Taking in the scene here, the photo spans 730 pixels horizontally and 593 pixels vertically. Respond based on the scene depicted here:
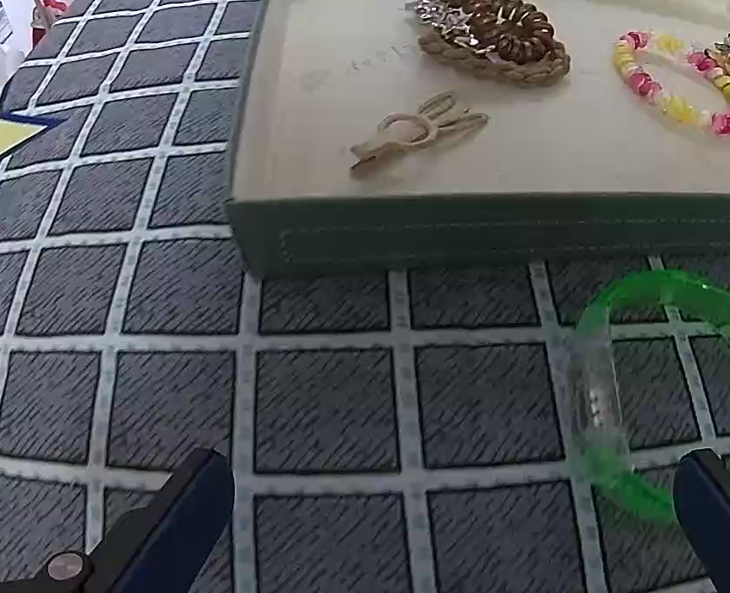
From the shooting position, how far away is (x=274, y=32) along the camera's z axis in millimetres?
198

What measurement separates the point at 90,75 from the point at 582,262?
23.1 cm

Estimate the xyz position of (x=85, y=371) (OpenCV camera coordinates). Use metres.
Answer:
(-0.084, 0.021, 0.141)

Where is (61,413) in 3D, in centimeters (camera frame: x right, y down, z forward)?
(-9.0, 3.3, 13.5)

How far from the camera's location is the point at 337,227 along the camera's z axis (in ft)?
0.440

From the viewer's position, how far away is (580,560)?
0.111 meters

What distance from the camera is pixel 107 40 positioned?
23.2 cm

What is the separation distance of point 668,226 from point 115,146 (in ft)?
0.655

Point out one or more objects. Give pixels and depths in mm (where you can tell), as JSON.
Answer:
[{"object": "brown coil hair tie", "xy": [492, 26]}, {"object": "teal tray", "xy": [578, 228], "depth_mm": 138}, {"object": "beige hair clip", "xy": [414, 134], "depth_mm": 177}, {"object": "translucent green bangle", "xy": [686, 392]}]

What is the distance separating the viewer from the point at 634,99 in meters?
0.194

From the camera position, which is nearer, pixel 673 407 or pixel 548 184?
pixel 673 407

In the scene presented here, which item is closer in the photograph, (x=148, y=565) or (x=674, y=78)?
(x=148, y=565)

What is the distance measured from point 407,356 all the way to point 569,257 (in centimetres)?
5.9

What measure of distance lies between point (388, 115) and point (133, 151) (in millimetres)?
99

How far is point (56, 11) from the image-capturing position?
92.0 centimetres

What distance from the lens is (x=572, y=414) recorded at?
13.1 cm

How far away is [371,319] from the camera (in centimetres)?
14.8
